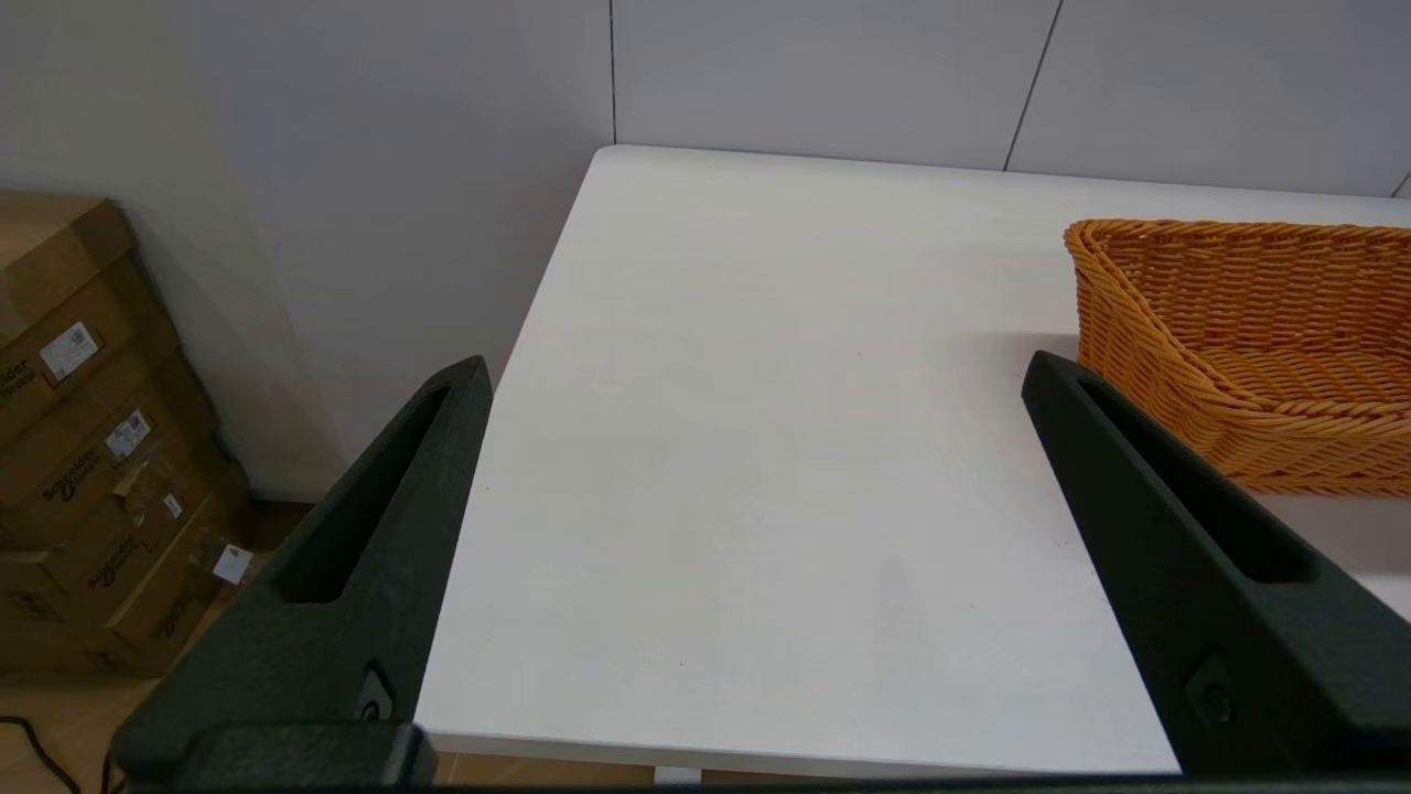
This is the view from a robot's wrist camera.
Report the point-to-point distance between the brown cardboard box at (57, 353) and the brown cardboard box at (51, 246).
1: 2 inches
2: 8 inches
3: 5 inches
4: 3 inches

3

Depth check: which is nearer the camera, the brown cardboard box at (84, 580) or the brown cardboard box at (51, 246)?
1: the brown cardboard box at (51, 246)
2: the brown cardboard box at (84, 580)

1

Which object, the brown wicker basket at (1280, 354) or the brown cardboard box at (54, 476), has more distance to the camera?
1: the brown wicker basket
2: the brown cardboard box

2

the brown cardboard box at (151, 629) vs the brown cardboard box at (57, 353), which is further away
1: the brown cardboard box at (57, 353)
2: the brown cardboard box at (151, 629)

2

